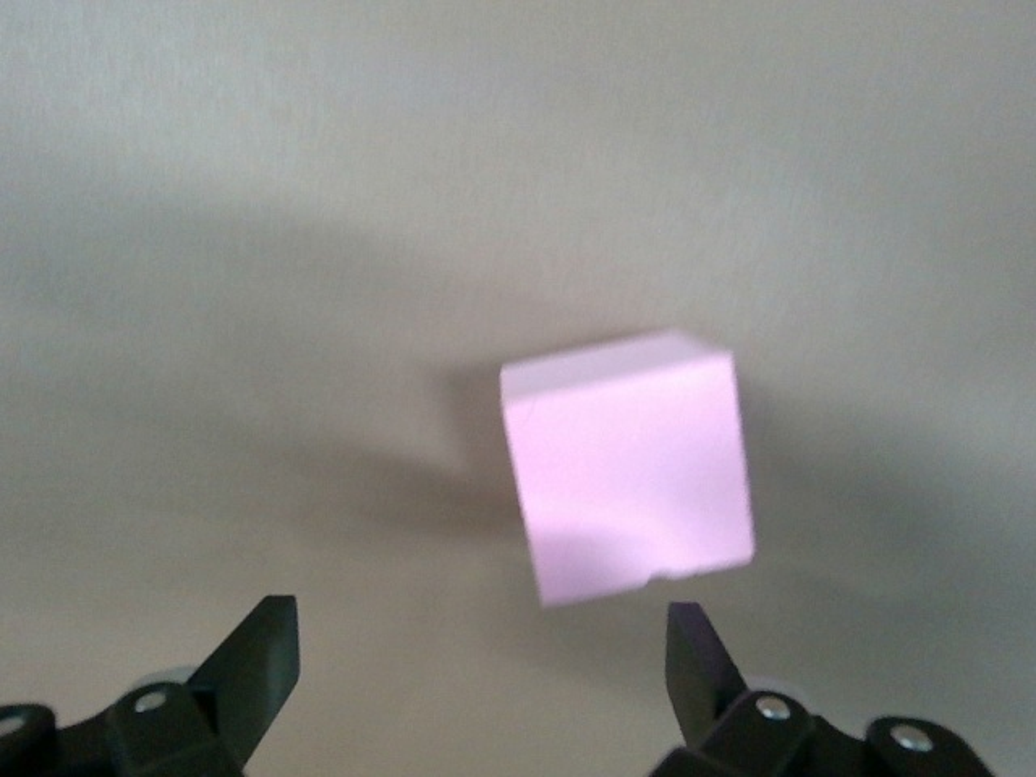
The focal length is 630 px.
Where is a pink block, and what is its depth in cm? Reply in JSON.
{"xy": [624, 429], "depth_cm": 17.0}
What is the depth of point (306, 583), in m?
0.235
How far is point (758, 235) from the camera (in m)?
0.214
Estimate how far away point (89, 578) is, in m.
0.231
